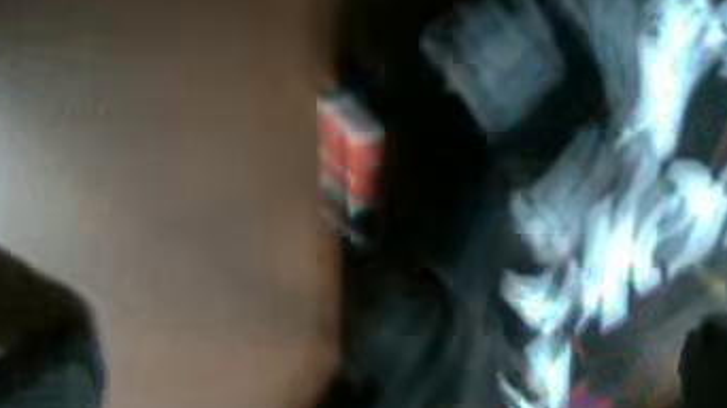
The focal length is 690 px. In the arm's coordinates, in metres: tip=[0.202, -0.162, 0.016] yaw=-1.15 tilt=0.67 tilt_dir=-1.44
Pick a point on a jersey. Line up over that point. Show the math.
Jersey: pixel (660, 149)
Spot straight below the gripper: (277, 227)
Error right in the image ≈ 0.047 m
Error up in the image ≈ 0.017 m
Image right, in the arm's axes = (cos(yaw), sin(yaw)) = (cos(-1.15), sin(-1.15)) = (0.408, -0.913)
Image up, in the arm's axes = (-sin(yaw), cos(yaw)) = (0.913, 0.408)
Move = error right × image right + error up × image up = 0.047 × (0.408, -0.913) + 0.017 × (0.913, 0.408) = (0.035, -0.036) m
New position = tip + move = (0.202, -0.162) + (0.035, -0.036) = (0.237, -0.198) m
Length of the move = √(0.035² + (-0.036)²) = 0.050 m
Lined up already (within 0.02 m)? 0.050 ≥ 0.02, so no
